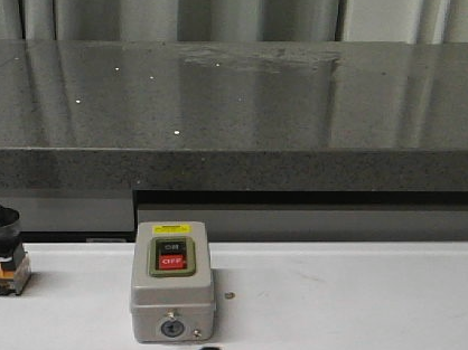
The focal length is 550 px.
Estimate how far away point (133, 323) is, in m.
0.388
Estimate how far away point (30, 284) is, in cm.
46.5
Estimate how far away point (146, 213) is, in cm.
52.2
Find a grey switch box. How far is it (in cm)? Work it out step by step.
Pixel: (171, 285)
Opposite edges: (132, 281), (212, 281)
Apparent size = 212 − 132 = 80 px
True size ≈ 5.5 cm
Distance = focal length × true size ÷ apparent size = 550 × 5.5 ÷ 80 = 37.8 cm
